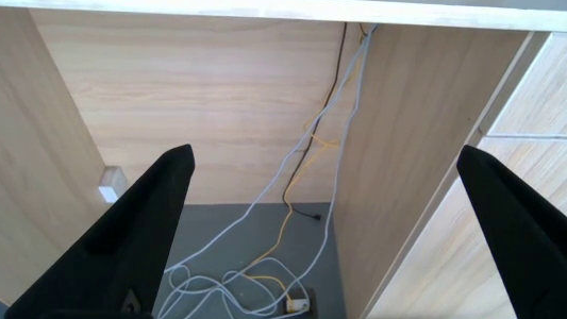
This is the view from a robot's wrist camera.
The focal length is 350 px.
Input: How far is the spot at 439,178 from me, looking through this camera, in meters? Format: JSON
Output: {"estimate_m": 0.49}
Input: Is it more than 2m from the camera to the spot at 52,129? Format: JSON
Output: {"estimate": false}
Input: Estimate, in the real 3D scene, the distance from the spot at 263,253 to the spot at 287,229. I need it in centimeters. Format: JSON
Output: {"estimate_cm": 12}
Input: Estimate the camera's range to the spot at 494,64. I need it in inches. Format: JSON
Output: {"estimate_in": 15}
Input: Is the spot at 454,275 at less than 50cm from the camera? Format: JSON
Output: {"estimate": false}
